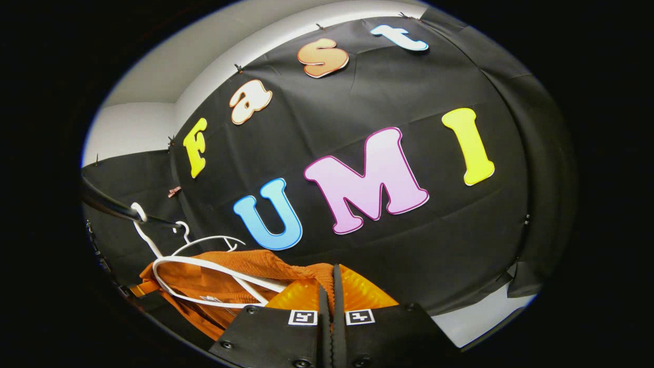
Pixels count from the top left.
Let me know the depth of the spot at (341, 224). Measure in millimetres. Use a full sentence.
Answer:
From where the picture was taken, the spot at (341, 224) is about 556 millimetres away.
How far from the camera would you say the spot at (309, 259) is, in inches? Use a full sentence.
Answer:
In camera coordinates, the spot at (309, 259) has a depth of 24.0 inches.
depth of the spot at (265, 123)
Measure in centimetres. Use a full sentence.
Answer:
Measured from the camera, the spot at (265, 123) is 60.5 centimetres away.
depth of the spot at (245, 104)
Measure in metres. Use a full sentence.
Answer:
The spot at (245, 104) sits 0.623 metres from the camera.
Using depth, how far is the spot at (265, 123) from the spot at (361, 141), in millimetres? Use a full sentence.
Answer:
Measured point to point, the spot at (265, 123) and the spot at (361, 141) are 387 millimetres apart.
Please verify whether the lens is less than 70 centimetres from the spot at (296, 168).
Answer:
Yes.
